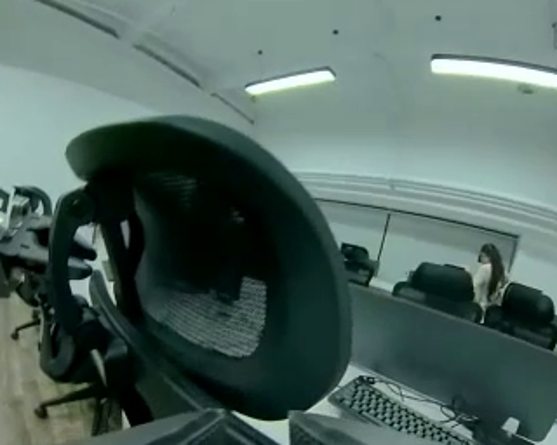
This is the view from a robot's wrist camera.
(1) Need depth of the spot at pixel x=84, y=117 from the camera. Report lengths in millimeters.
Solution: Its depth is about 2743mm.
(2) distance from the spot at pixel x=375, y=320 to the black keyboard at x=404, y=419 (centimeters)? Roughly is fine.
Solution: That's roughly 32cm.
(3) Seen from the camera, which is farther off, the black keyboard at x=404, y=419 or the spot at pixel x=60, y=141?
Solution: the spot at pixel x=60, y=141
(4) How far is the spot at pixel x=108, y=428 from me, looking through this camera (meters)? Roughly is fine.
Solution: Close to 0.83m.
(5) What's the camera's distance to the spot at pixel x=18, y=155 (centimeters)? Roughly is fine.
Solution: Somewhere near 217cm.
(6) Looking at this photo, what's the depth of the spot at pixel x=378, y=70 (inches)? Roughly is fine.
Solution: That's 124in.
